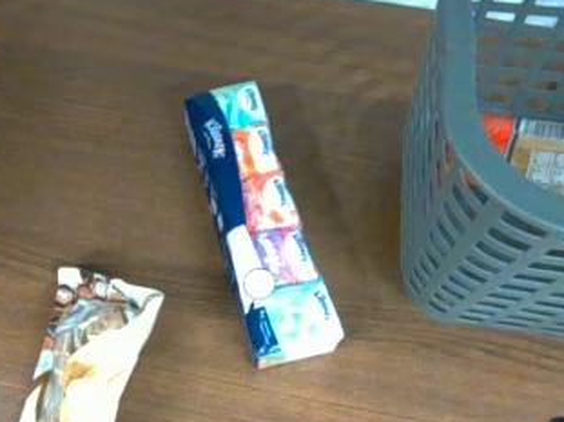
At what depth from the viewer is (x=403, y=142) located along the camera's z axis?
584mm

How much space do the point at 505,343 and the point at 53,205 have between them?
0.445 meters

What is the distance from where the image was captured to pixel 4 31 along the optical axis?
0.670 m

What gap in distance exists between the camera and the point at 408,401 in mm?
506

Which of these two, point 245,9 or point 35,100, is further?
point 245,9

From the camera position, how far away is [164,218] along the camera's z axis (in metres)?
0.571

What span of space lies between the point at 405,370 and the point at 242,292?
0.163 m

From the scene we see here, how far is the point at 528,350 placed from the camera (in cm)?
53.6

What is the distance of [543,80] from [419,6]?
212mm

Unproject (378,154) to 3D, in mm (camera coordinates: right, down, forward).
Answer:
(98, -57, 625)

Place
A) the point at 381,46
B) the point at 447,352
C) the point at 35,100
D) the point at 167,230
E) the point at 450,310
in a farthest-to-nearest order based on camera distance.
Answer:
1. the point at 381,46
2. the point at 35,100
3. the point at 167,230
4. the point at 447,352
5. the point at 450,310

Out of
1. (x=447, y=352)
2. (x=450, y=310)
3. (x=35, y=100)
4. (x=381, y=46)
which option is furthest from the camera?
(x=381, y=46)

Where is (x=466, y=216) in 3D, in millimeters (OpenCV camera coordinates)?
(108, 4, 355)

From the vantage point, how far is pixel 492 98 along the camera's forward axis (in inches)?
23.65

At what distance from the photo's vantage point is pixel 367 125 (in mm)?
642

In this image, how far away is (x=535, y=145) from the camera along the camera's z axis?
0.548 m

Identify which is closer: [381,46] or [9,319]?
[9,319]

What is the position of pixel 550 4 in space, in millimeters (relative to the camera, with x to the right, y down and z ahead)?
(219, -169, 509)

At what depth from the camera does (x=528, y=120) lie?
1.880 feet

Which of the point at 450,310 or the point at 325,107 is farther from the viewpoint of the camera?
the point at 325,107

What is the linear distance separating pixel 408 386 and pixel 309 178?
0.734 feet

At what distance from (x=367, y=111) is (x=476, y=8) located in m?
0.164

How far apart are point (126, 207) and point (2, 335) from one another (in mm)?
166
